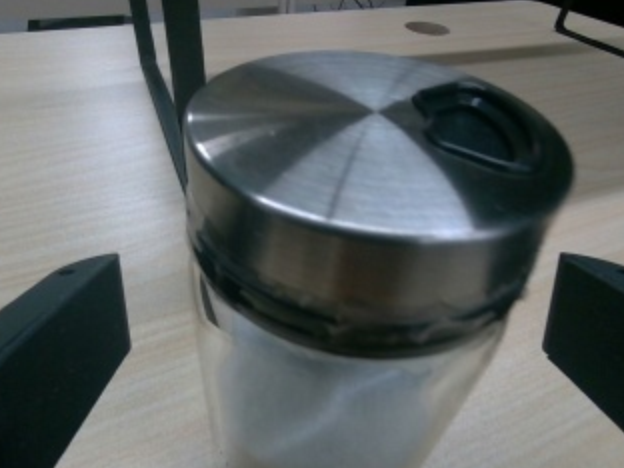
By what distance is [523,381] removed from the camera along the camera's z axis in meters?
0.174

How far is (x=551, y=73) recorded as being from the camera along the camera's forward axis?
43.6cm

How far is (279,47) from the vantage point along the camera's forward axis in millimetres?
427

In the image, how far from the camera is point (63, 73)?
33.9cm

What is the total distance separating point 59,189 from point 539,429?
10.04 inches

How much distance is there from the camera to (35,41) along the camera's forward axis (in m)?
0.376

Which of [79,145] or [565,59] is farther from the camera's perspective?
[565,59]

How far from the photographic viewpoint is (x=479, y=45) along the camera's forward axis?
47.9 cm

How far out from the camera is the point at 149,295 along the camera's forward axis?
0.191 meters

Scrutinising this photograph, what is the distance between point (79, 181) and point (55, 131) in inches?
2.49

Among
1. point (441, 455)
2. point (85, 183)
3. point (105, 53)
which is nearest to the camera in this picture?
point (441, 455)

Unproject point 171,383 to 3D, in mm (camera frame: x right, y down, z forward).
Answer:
(-54, 57, 164)

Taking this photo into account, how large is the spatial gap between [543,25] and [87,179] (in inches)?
23.35

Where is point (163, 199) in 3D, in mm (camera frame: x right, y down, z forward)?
(-84, -20, 241)

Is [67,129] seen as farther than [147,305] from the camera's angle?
Yes

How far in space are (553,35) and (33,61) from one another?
22.37 inches

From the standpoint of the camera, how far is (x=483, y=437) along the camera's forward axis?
15.5 cm

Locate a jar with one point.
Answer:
(355, 285)
